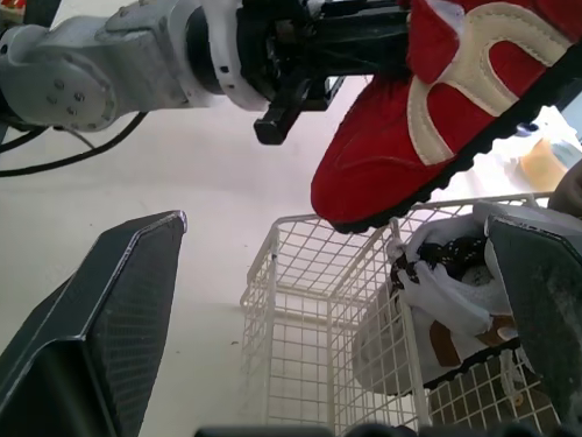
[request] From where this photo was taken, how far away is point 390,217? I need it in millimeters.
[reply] Roughly 194mm.
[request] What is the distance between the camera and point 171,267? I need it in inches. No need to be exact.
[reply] 4in from the camera.
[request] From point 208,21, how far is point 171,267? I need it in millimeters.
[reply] Looks like 151mm.
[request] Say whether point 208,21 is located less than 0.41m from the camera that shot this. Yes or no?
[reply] yes
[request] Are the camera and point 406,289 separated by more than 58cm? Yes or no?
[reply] no
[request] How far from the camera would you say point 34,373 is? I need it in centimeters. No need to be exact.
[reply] I'd say 6cm.
